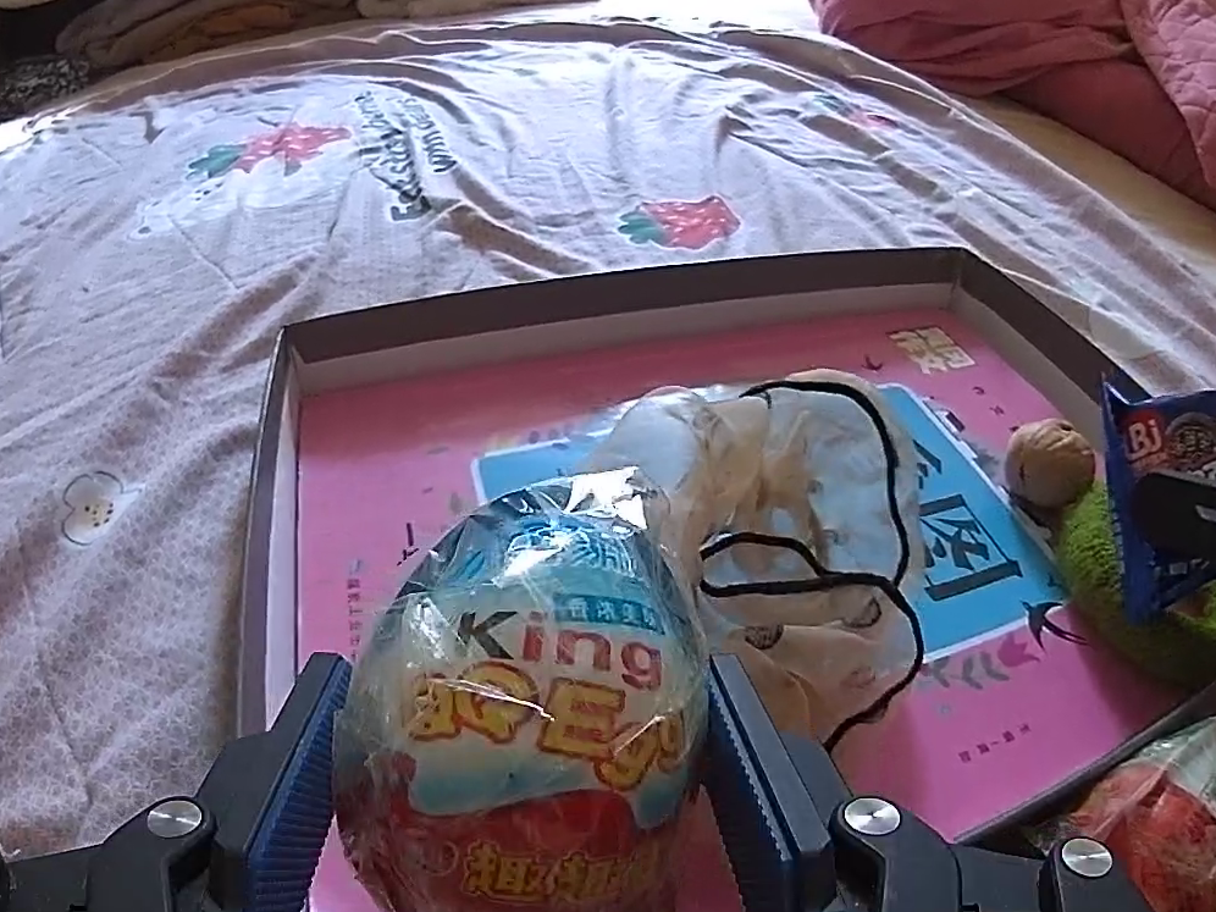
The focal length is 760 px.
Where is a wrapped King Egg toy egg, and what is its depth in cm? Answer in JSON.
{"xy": [532, 739], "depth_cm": 8.4}
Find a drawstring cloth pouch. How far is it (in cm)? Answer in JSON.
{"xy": [801, 519], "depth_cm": 13.8}
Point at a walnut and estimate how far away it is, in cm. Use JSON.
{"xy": [1051, 460], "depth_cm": 19.9}
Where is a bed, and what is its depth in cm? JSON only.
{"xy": [81, 275], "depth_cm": 35.8}
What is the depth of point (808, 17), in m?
0.89
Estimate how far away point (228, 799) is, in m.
0.08
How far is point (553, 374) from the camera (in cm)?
27.8
